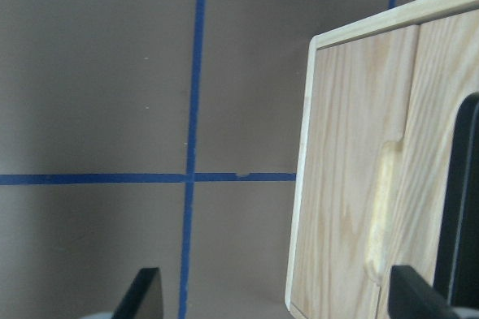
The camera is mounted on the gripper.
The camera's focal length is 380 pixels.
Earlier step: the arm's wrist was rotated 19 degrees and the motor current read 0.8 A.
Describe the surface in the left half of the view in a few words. Grey surface with blue lines
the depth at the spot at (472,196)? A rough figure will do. 214 mm
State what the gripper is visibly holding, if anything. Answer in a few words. Nothing visible
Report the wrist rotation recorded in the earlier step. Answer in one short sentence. The wrist was rotated 19 degrees.
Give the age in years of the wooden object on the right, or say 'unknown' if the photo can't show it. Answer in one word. Unknown
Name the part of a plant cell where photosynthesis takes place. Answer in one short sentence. Photosynthesis takes place in the chloroplasts.
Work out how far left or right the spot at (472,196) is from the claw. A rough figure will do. 114 mm to the right
